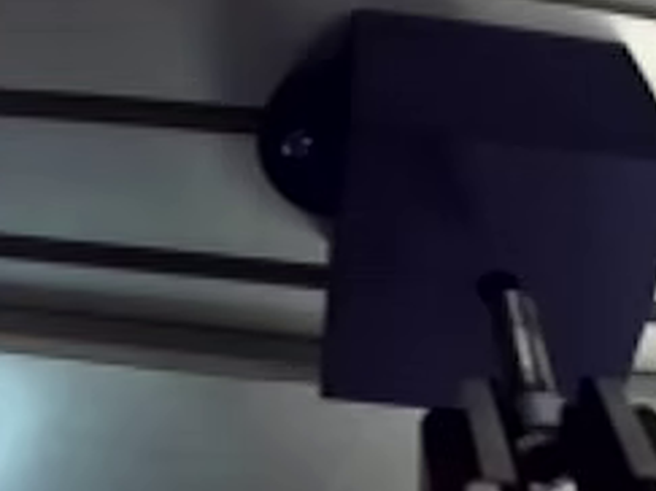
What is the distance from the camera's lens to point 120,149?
0.294 meters

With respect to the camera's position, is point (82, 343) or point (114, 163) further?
point (82, 343)

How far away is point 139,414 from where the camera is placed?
1.102 ft

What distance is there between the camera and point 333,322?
0.777ft

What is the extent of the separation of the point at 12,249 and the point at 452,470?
0.209 m

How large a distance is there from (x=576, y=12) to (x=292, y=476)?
182 millimetres

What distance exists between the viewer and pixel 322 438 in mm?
339

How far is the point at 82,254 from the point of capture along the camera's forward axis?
12.55 inches

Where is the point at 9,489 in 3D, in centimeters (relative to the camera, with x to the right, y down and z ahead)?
(-11.7, 8.8, 35.9)

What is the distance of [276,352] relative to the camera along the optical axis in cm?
32.7

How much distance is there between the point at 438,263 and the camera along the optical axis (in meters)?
0.228

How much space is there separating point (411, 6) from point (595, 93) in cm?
5.7

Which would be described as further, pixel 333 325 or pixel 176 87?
pixel 176 87

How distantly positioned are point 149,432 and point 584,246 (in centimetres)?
17.6

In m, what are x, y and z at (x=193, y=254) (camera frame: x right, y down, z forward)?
(-0.042, 0.003, 0.318)

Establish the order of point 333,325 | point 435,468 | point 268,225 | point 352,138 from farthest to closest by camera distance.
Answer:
point 268,225 > point 333,325 > point 352,138 > point 435,468

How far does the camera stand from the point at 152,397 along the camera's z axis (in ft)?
1.088

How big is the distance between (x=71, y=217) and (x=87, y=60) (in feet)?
0.172

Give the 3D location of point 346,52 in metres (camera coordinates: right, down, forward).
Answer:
(0.005, -0.049, 0.263)

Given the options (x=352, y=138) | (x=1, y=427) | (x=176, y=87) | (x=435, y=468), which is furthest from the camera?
(x=1, y=427)

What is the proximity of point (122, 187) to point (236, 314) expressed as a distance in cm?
5.6

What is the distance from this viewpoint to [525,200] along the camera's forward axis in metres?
0.219

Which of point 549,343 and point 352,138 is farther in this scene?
point 549,343
